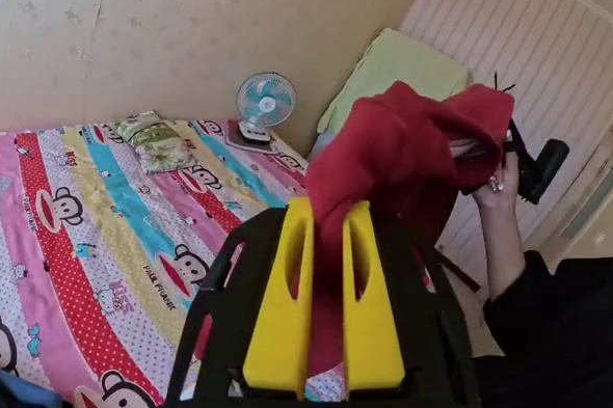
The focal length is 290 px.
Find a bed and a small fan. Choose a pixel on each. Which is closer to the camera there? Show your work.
Bed: pixel (86, 246), depth ≈ 70.3 cm
Small fan: pixel (265, 103), depth ≈ 165.1 cm
Comparison: 70.3 < 165.1
Closer to the camera: bed
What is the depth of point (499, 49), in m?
2.30
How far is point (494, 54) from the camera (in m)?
2.34
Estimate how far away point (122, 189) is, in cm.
96.0
